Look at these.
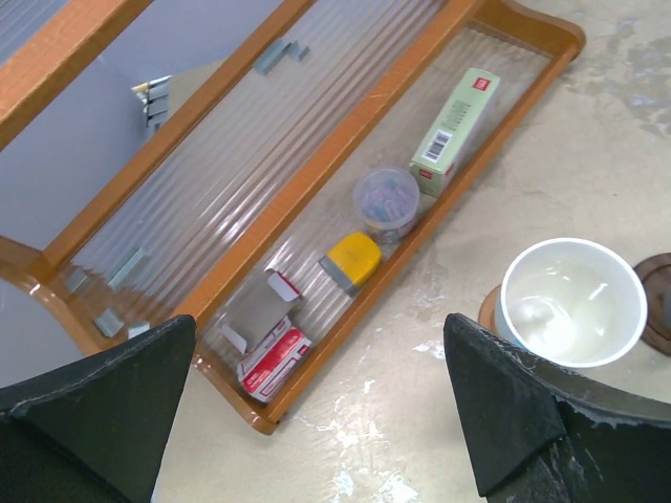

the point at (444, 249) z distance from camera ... 39.6cm
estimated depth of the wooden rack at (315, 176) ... 26.8cm
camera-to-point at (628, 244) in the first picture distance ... 35.7cm
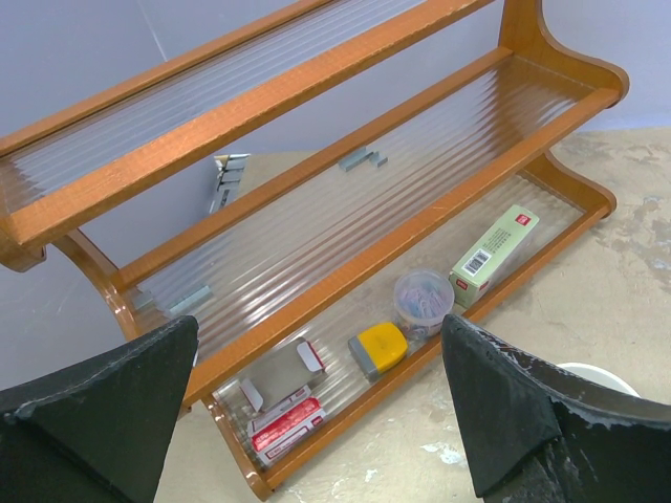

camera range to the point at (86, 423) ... 8.1cm
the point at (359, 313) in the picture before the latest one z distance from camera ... 36.7cm
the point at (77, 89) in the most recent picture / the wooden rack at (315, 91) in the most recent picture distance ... 30.6cm
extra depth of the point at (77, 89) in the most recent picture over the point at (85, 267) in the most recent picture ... 11.4cm
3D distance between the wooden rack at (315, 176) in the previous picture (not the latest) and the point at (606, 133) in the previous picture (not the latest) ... 31.4cm
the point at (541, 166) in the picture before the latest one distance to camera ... 40.1cm
